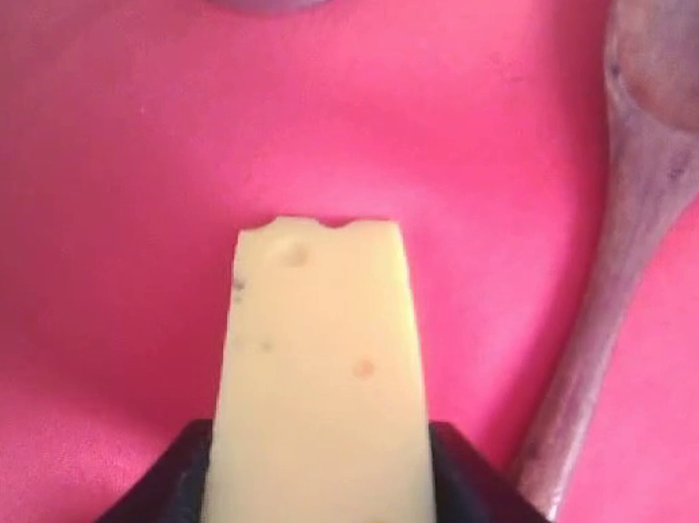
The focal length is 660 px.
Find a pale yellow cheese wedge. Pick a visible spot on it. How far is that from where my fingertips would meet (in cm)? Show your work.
Where the fingertips would meet: at (325, 471), depth: about 12.0 cm
Pale yellow cheese wedge: at (321, 480), depth: about 10.1 cm
Forward = object depth - fingertip depth = 10.1 - 12.0 = -1.9 cm
Right of the fingertips: about -0.1 cm
Down from the fingertips: about -0.4 cm
Straight-line distance = sqrt(forward^2 + right^2 + down^2) = sqrt((-1.9)^2 + (-0.1)^2 + (-0.4)^2) = 1.9 cm
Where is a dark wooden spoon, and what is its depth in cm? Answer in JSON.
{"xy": [678, 43], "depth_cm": 12.8}
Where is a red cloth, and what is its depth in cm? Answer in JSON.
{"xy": [89, 135], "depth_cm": 14.4}
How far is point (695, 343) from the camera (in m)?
0.137
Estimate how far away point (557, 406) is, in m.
0.132
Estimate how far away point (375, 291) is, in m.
0.123
